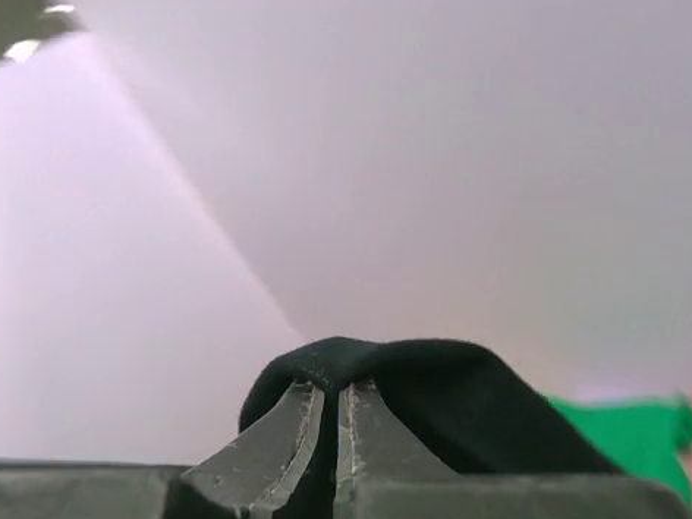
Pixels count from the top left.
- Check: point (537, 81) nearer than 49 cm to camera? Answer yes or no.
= No
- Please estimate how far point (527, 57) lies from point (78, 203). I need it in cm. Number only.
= 66.5
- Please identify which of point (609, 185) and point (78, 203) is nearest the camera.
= point (609, 185)
